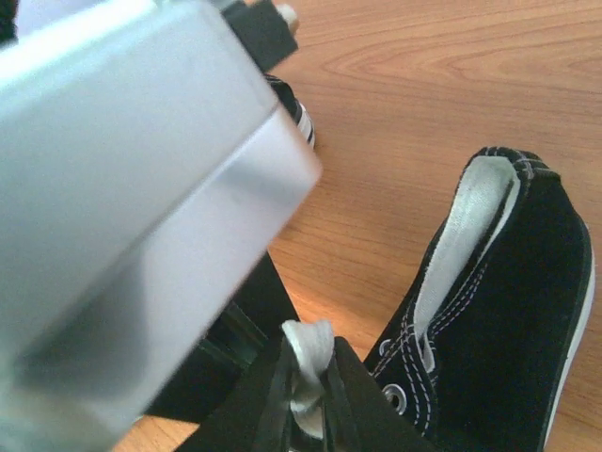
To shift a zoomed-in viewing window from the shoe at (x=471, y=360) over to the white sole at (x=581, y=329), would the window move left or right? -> right
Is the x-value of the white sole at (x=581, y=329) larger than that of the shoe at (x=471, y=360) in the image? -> yes
